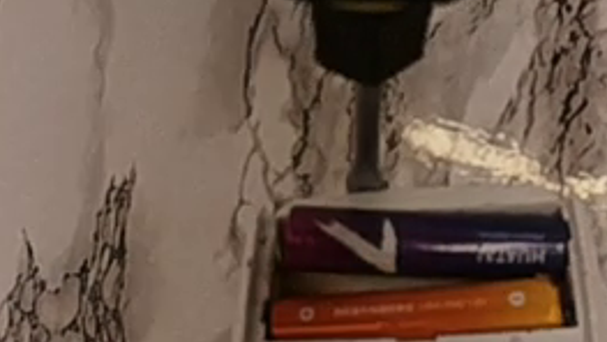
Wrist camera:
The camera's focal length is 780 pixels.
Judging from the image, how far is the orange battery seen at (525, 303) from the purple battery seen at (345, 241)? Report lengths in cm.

About 2.8 cm.

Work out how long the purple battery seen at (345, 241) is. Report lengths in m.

About 0.043 m.

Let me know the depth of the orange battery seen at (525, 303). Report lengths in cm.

About 11.0 cm.

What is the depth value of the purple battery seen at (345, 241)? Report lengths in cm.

About 11.5 cm.

